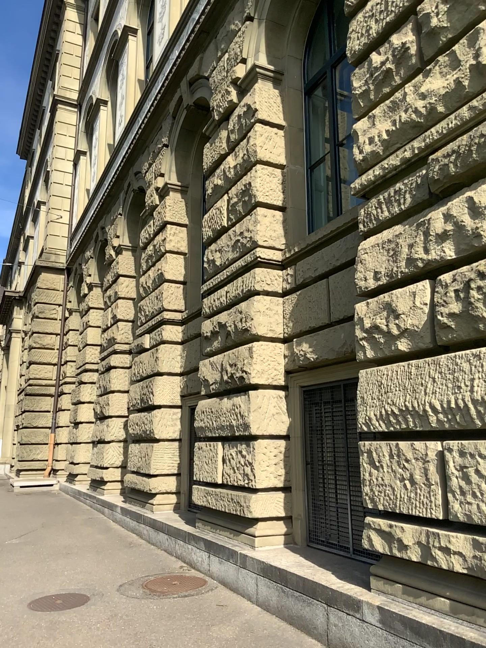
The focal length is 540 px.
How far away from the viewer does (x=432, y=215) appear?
3504mm

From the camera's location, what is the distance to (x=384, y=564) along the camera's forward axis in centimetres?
353

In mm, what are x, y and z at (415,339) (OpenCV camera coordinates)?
(1119, 143, 3488)

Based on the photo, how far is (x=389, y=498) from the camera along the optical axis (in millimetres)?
3561

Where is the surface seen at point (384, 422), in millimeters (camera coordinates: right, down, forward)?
(964, 714, 3646)

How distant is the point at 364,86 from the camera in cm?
431

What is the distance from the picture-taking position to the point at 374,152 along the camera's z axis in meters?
4.16

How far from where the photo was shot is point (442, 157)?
3525 millimetres

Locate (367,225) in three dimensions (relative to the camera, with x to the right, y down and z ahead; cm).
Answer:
(99, -72, 427)

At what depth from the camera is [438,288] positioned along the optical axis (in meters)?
3.35

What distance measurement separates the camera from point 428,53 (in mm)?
3758

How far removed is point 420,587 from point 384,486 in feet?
2.04

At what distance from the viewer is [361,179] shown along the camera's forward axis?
426 centimetres

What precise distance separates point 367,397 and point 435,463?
74 cm
